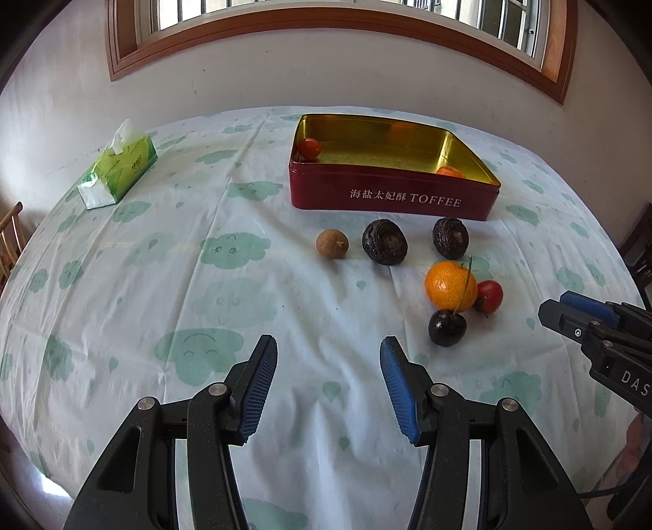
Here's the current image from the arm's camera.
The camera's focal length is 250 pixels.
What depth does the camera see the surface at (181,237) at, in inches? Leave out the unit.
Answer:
8.6
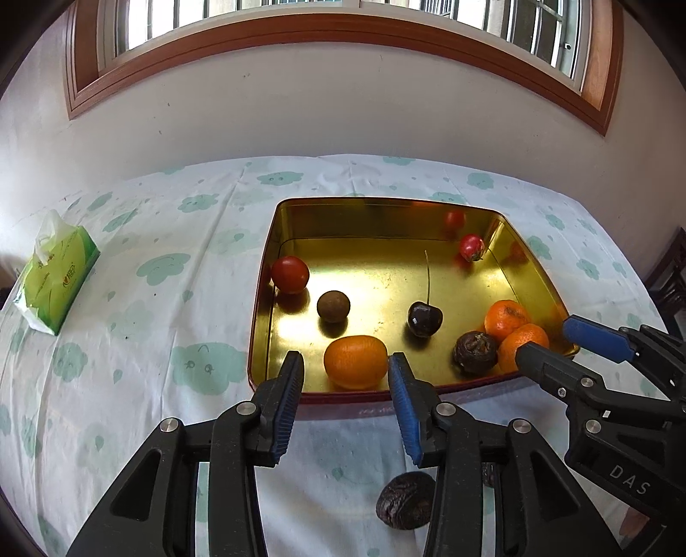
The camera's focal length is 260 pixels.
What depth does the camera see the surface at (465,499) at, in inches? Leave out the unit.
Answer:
1.6
